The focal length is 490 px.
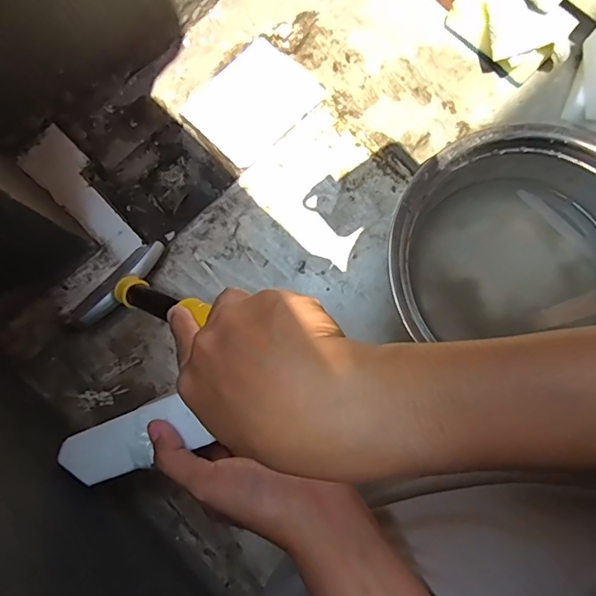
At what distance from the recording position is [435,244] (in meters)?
0.429

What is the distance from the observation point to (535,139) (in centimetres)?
40.0

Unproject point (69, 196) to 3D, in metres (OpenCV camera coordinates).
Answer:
(-0.218, -0.097, 0.463)

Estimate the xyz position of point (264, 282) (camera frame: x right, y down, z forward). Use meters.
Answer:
(-0.031, -0.014, 0.446)

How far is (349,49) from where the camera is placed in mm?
494

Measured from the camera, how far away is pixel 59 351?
43.2 cm

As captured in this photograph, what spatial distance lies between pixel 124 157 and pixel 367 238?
0.265m

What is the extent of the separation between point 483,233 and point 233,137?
255mm

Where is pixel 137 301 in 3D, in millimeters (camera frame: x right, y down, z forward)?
(-127, 3, 384)

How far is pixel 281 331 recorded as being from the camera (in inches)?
8.19

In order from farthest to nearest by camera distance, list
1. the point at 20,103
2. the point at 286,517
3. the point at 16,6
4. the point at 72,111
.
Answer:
the point at 72,111 → the point at 20,103 → the point at 16,6 → the point at 286,517

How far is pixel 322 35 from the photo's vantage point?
50.0 centimetres

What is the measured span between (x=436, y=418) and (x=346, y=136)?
1.198ft

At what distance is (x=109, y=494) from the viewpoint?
1.191 feet

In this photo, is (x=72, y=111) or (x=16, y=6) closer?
(x=16, y=6)

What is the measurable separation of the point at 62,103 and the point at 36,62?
5.3cm

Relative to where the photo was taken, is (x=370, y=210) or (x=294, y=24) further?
(x=294, y=24)

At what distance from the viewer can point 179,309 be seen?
31.0 centimetres

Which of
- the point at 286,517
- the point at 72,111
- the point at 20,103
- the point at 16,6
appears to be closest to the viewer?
the point at 286,517

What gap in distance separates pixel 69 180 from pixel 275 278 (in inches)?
8.61

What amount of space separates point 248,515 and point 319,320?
0.130 meters

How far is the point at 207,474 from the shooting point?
275 mm

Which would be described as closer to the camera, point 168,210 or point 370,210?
point 370,210
